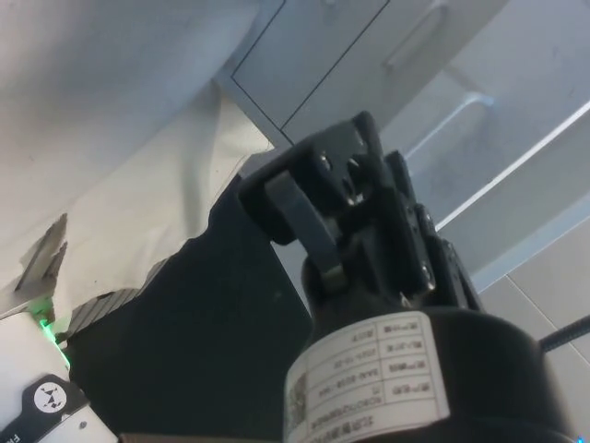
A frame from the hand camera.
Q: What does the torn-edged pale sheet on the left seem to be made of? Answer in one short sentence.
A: It seems to be made of paper or a thin, paper-like material.
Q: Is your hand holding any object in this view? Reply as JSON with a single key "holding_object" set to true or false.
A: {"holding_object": false}
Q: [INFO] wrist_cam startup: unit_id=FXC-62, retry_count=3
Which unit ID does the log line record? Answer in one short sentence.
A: The log line records the unit ID FXC-62.
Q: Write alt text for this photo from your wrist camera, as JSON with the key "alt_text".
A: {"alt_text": "A black robotic hand with a printed white label on its wrist, in front of grey cabinets and a torn pale sheet."}
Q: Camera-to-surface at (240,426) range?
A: About 1161mm.
